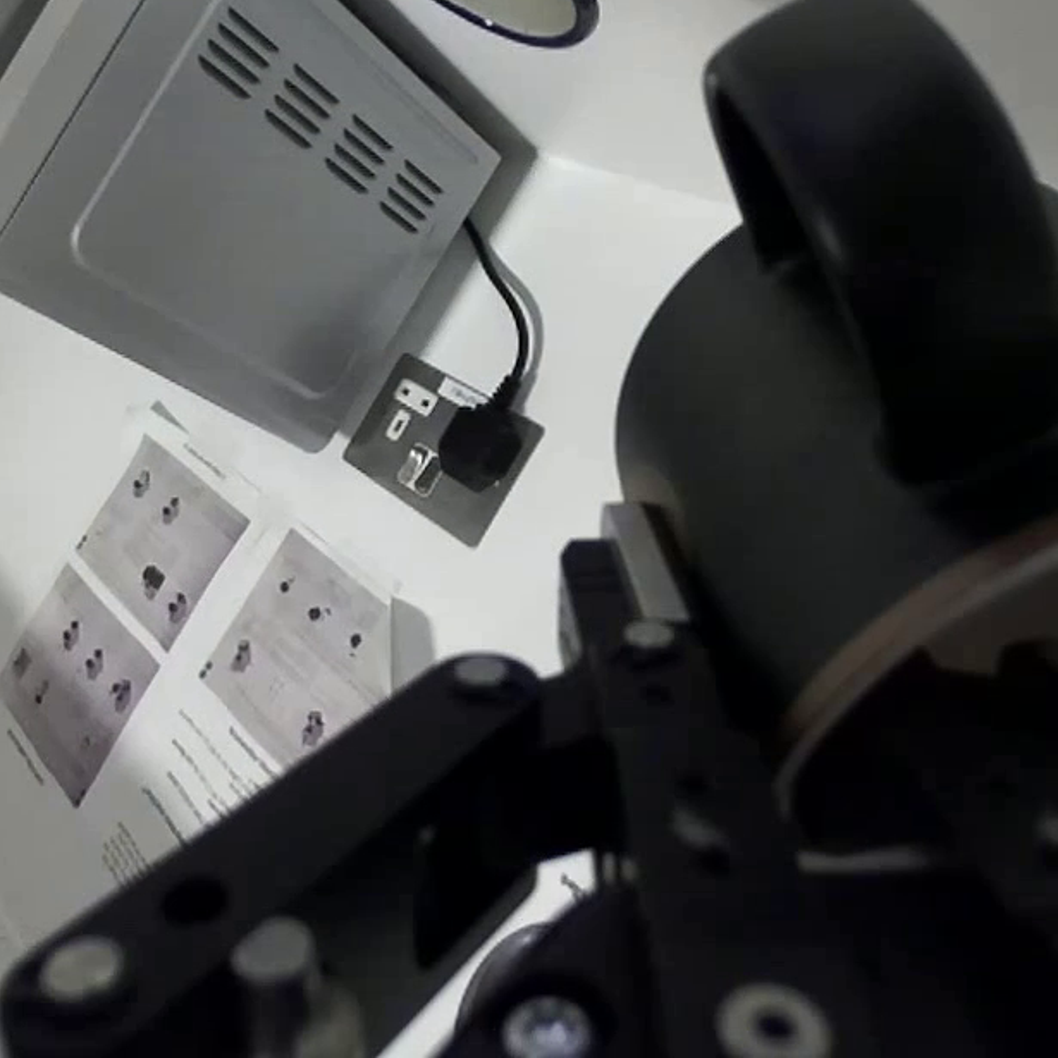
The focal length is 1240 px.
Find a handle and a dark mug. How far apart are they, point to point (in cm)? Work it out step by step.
Handle: at (885, 186), depth ≈ 11.7 cm
Dark mug: at (976, 444), depth ≈ 12.4 cm
Gap in the image plane ≈ 2.7 cm
Depth gap = 12.4 - 11.7 = 0.7 cm
Straight-line distance = √(gap in the image plane² + depth gap²) = √(2.7² + 0.7²) = 2.8 cm
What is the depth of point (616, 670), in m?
0.124
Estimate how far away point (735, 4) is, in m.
0.456
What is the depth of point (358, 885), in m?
0.096
